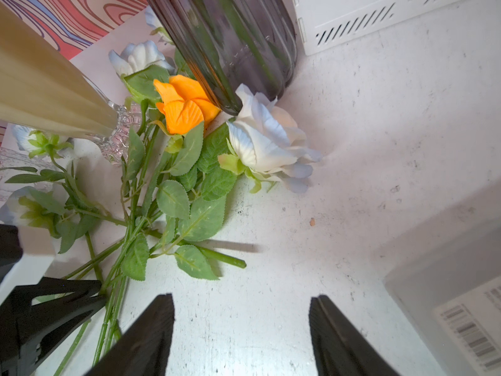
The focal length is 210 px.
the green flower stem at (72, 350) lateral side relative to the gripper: Left.
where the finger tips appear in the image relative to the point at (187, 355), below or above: Above.
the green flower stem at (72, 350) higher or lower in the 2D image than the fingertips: Lower.
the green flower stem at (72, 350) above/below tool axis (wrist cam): Down: 21 centimeters.
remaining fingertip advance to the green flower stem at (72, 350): 9 centimeters.
